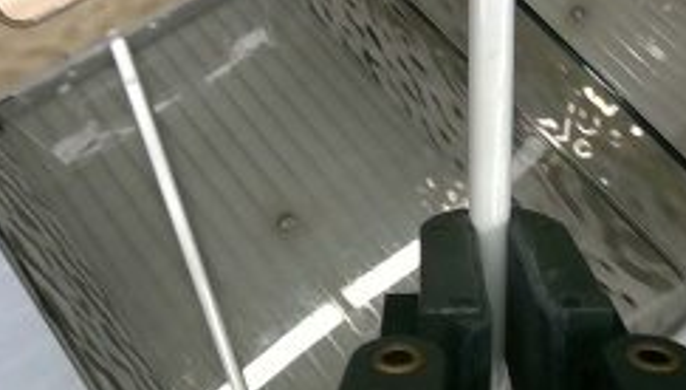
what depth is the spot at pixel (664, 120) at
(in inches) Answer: 11.0 inches
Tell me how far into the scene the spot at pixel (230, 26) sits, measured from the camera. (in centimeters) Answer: 31.5 centimeters
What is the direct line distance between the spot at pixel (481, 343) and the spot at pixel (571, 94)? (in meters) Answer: 0.173 meters
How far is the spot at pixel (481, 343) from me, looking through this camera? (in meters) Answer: 0.074 meters
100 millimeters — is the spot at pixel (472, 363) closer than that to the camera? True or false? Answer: true
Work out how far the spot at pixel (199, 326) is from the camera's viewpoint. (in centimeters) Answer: 25.5 centimeters
